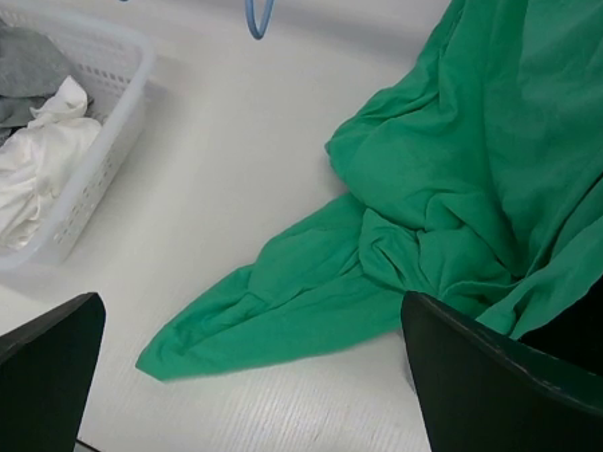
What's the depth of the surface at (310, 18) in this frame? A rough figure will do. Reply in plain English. 64 cm, roughly.
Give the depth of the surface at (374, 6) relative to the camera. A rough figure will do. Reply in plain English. It's roughly 64 cm from the lens.
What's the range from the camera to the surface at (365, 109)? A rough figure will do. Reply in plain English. 55 cm or so.
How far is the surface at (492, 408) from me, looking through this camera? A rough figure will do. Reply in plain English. Depth: 10 cm.
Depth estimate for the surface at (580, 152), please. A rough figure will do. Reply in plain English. It's 28 cm away.
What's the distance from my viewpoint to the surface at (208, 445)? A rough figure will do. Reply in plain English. 44 cm, roughly.
